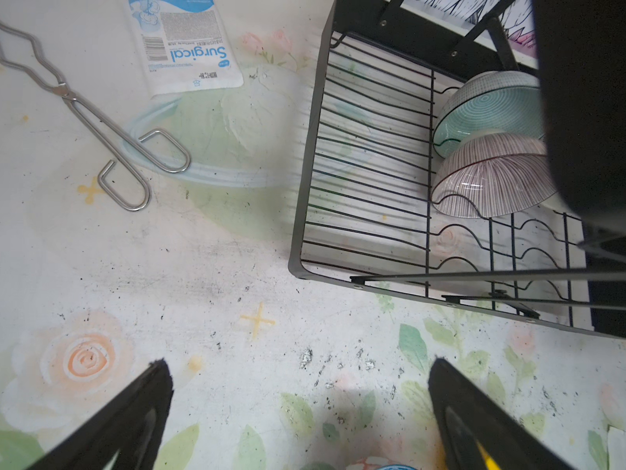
How far into the scene is the surface at (490, 57), counting from the camera?
(1) 213 millimeters (2) 319 millimeters
Answer: (2)
From this vantage point, how far off is the surface at (102, 99)?
(1) 726 millimeters (2) 418 millimeters (3) 1261 millimeters (4) 241 millimeters
Answer: (4)
Tell me if the surface at (399, 366) is farther away than the surface at (252, 433).
(1) Yes (2) No
Answer: (1)
Calculate the distance from the surface at (252, 433) to the surface at (399, 366).
(1) 86 millimeters (2) 46 millimeters (3) 158 millimeters
Answer: (3)
